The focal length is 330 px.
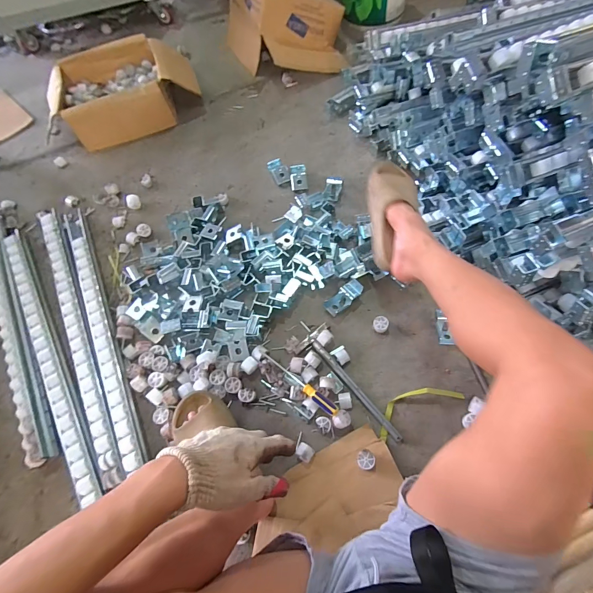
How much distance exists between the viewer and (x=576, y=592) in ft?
1.579

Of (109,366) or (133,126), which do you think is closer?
(109,366)

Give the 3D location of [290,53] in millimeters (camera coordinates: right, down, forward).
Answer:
(-10, -866, 1243)

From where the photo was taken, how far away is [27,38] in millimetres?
1556

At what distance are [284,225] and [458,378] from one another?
61.0cm

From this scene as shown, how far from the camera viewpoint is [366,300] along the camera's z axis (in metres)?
0.825

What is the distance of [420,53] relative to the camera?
91.6cm

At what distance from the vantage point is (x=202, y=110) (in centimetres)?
127.5

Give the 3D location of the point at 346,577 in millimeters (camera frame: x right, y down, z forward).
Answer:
(67, 369, 418)

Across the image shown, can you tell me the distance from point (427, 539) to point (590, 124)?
698 millimetres

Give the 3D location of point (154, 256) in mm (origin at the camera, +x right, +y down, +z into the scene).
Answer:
(-377, -106, 958)

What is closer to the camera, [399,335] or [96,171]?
[399,335]

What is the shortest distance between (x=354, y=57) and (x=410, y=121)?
464 millimetres

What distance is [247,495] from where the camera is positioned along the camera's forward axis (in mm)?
361

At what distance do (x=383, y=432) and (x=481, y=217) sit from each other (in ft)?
1.698

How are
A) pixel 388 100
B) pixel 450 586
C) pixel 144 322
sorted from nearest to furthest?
1. pixel 450 586
2. pixel 144 322
3. pixel 388 100

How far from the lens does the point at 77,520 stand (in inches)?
11.54

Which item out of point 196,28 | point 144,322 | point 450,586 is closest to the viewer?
point 450,586

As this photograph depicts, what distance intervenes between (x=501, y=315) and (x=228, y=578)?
1.515ft

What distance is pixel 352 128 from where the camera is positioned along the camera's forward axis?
109.0cm

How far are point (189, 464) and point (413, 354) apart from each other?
56.7 centimetres

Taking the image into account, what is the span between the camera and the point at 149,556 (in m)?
0.354

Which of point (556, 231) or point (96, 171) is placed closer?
point (556, 231)
